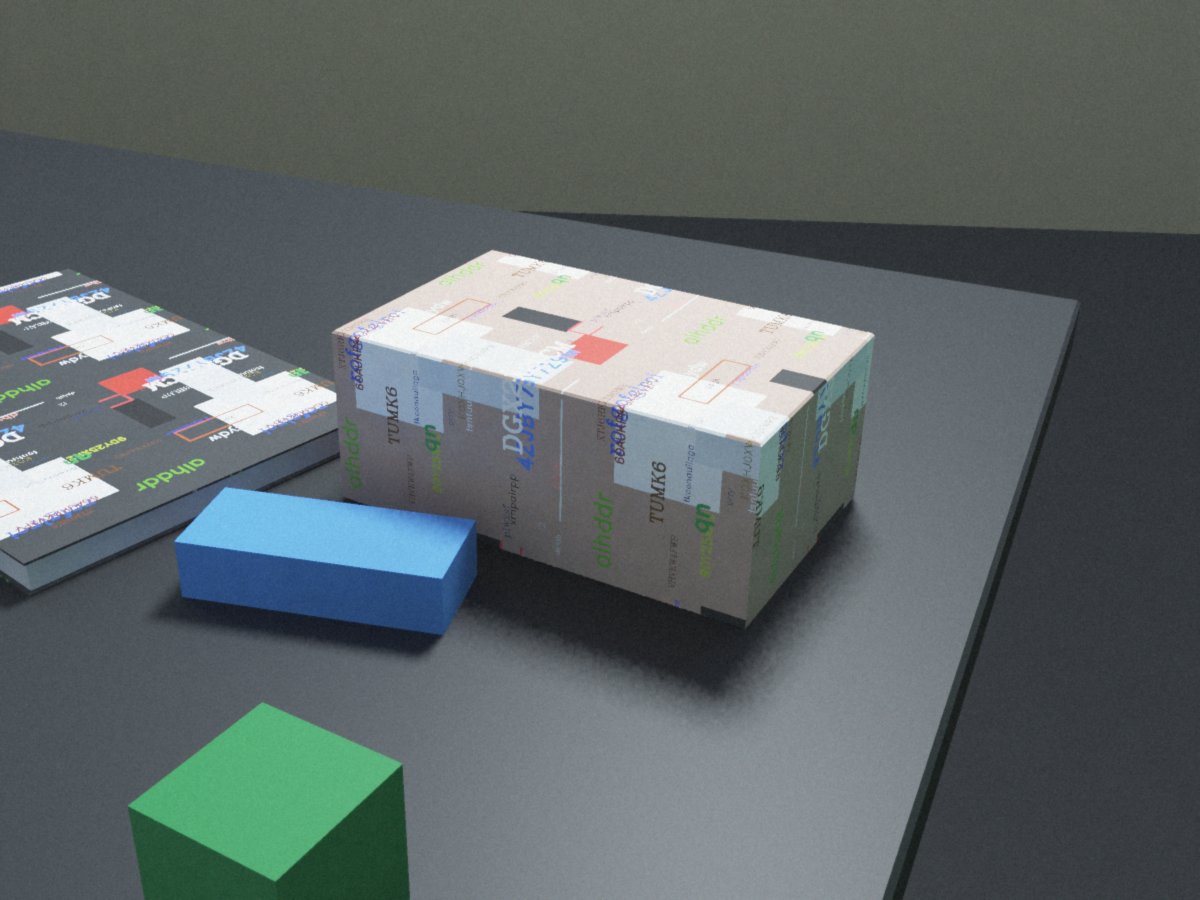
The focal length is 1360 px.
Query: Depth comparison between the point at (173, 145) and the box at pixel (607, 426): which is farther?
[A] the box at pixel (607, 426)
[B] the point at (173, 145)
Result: [B] the point at (173, 145)
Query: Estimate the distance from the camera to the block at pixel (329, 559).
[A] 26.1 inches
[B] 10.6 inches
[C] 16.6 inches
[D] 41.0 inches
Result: [C] 16.6 inches
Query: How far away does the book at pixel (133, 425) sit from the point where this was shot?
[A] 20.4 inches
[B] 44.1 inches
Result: [A] 20.4 inches
